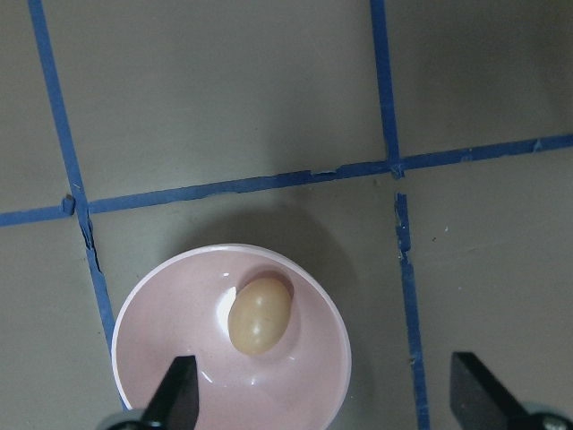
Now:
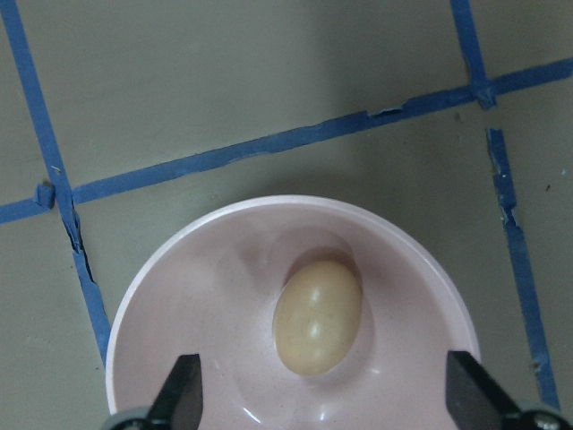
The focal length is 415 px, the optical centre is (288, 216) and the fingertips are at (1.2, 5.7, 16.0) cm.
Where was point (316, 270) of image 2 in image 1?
[261, 286]
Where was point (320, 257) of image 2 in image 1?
[266, 275]
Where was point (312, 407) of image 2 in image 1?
[251, 374]
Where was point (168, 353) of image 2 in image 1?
[153, 330]
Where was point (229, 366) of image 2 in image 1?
[195, 341]
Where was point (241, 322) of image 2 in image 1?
[206, 310]
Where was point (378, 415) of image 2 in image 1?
[293, 384]
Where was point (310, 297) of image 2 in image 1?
[255, 305]
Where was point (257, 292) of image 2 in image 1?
[219, 291]
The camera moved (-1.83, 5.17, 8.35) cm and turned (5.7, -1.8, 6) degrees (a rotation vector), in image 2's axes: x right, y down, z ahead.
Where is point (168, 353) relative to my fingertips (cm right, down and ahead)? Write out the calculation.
In image 1: (153, 330)
Lens distortion: small
With the camera's turn undone = (153, 330) rotated by (-5.7, 1.8, -6) degrees = (178, 388)
Disparity in y = 388 − 353 = 35 px
Pixels from centre = 388 − 216 = 172 px
Depth = (focal length × move down − pixels from centre × move ahead) / disparity = (415 × 5.17 − 172 × 8.35) / 35 = (2145.55 − 1436.2) / 35 = 709.35 / 35 = 20.3 cm
Right of the camera = (x − centre x) × depth / focal length = (168 − 288) × 20.3 / 415 = -5.9 cm
Down from the camera = (y − centre y) × depth / focal length = (353 − 216) × 20.3 / 415 = 6.7 cm
From the fingertips = (right, down, depth) − fingertips = (-5.9, 6.7, 20.3) − (1.2, 5.7, 16.0) = (-7.1, 1.0, 4.3) cm
Between the fingers? no
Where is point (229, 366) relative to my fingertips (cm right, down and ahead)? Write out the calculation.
In image 1: (195, 341)
Lens distortion: small
With the camera's turn undone = (195, 341) rotated by (-5.7, 1.8, -6) degrees = (222, 395)
Disparity in y = 395 − 366 = 29 px
Pixels from centre = 395 − 216 = 179 px
Depth = (focal length × move down − pixels from centre × move ahead) / disparity = (415 × 5.17 − 179 × 8.35) / 29 = (2145.55 − 1494.65) / 29 = 650.9 / 29 = 22.4 cm
Right of the camera = (x − centre x) × depth / focal length = (229 − 288) × 22.4 / 415 = -3.2 cm
Down from the camera = (y − centre y) × depth / focal length = (366 − 216) × 22.4 / 415 = 8.1 cm
From the fingertips = (right, down, depth) − fingertips = (-3.2, 8.1, 22.4) − (1.2, 5.7, 16.0) = (-4.4, 2.4, 6.4) cm
Between the fingers? no
